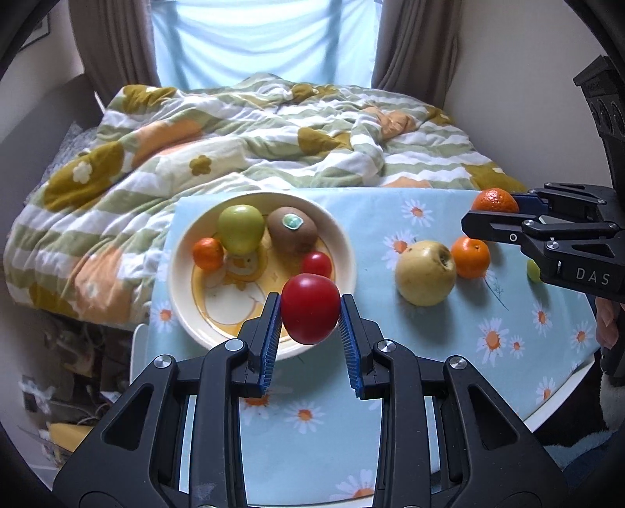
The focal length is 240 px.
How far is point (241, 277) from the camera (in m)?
0.26
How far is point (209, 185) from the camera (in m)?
0.61
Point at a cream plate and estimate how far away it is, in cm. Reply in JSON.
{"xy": [209, 334], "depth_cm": 20.4}
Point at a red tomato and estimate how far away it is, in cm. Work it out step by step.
Pixel: (311, 299)
Edges: (281, 309), (340, 309)
Size in pixels = 340 - 281 = 59 px
Real size ≈ 2.8 cm
Distance = focal length · real size / size in pixels = 240 · 2.8 / 59 = 11.4 cm
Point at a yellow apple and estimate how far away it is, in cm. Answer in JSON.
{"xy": [426, 267], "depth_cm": 21.8}
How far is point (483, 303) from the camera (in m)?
0.25
